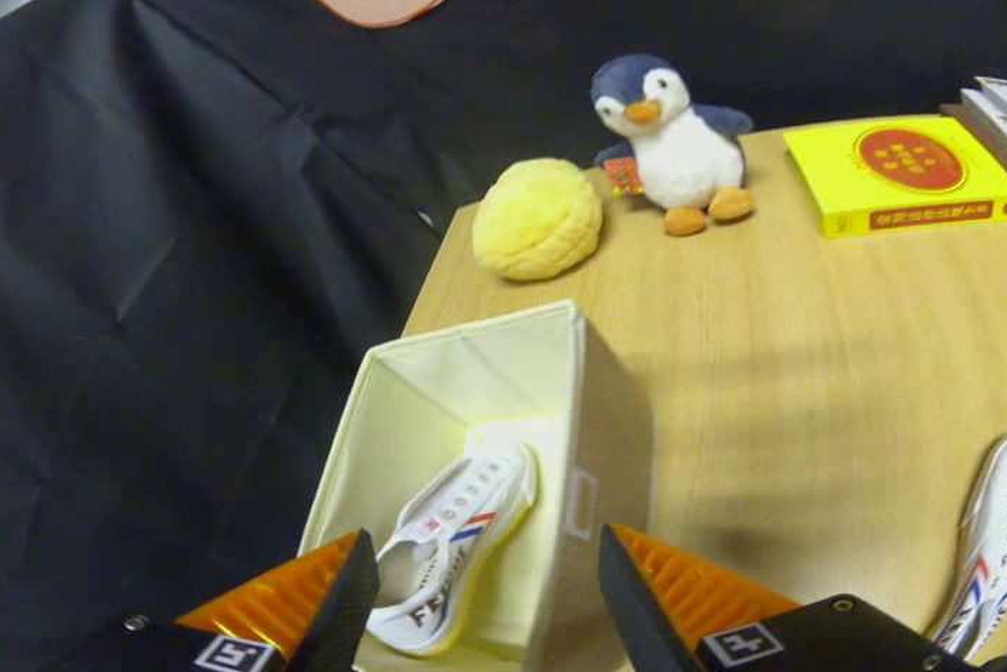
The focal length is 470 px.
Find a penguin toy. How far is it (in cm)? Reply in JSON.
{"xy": [672, 149], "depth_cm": 40.9}
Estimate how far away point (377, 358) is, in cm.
37.5
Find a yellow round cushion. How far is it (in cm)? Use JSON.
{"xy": [535, 219], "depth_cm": 47.6}
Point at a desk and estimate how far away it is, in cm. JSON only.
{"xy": [806, 385], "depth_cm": 30.2}
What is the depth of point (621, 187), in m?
0.497
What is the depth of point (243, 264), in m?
0.822
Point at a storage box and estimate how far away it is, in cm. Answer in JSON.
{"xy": [598, 443], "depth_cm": 24.8}
